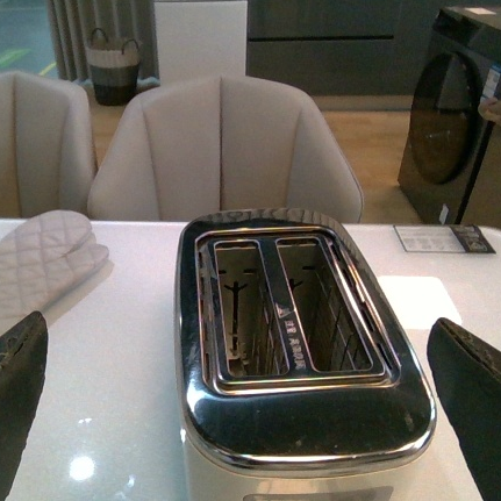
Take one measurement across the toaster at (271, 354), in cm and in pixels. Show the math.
Physical size ≈ 15.5 cm
Endpoints: (176, 354), (416, 354)
Apparent size = 416 − 176 = 240 px
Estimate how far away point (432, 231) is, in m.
0.747
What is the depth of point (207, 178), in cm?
92.6
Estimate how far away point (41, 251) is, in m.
0.672
